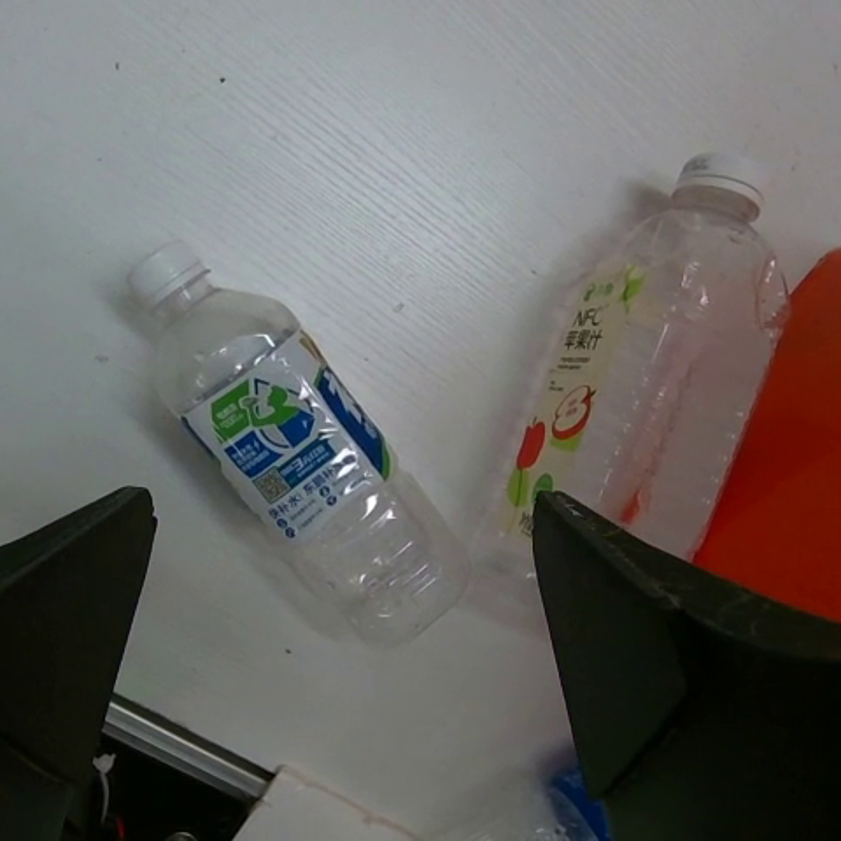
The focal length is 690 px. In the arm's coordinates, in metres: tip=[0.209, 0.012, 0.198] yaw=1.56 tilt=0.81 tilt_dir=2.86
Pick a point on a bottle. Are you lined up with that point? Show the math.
Bottle: at (246, 381)
Going straight down, the gripper lands at: (267, 434)
Gap right in the picture ≈ -0.008 m
Gap up in the picture ≈ 0.021 m
Picture right, in the arm's axes = (cos(yaw), sin(yaw)) = (cos(1.56), sin(1.56)) = (0.011, 1.000)
Picture up, in the arm's axes = (-sin(yaw), cos(yaw)) = (-1.000, 0.011)
Move = gap right × picture right + gap up × picture up = -0.008 × (0.011, 1.000) + 0.021 × (-1.000, 0.011) = (-0.021, -0.008) m
New position = tip + move = (0.209, 0.012) + (-0.021, -0.008) = (0.188, 0.004) m
Length of the move = √((-0.021)² + (-0.008)²) = 0.022 m
Lined up (within 0.02 m)? 0.022 ≥ 0.02, so no
